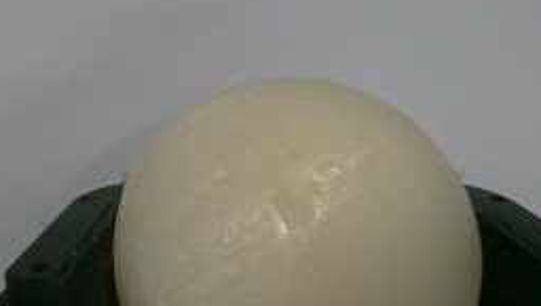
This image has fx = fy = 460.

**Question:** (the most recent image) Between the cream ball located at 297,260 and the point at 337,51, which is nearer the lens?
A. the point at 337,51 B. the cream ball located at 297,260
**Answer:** B. the cream ball located at 297,260

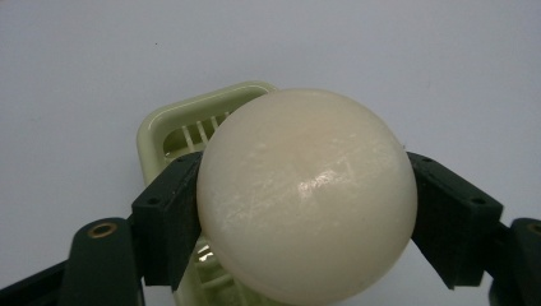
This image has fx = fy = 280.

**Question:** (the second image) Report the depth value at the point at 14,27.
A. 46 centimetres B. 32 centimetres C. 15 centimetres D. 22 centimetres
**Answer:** D. 22 centimetres

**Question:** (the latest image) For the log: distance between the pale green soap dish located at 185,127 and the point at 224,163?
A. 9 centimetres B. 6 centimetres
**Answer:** A. 9 centimetres

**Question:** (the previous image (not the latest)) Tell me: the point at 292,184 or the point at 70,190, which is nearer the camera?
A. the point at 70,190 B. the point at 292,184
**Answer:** B. the point at 292,184

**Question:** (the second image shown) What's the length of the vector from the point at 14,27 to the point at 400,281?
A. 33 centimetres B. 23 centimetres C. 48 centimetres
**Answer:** A. 33 centimetres

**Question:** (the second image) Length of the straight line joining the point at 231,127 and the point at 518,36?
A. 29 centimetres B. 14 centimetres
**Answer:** A. 29 centimetres

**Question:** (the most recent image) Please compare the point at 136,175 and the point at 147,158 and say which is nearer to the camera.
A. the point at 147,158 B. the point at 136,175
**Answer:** A. the point at 147,158

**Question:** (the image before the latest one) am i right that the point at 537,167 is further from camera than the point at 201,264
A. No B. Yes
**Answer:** B. Yes

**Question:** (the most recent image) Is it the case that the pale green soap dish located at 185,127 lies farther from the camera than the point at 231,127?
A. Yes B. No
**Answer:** A. Yes

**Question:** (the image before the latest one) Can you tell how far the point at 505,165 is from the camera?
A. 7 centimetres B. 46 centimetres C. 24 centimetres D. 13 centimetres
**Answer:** D. 13 centimetres

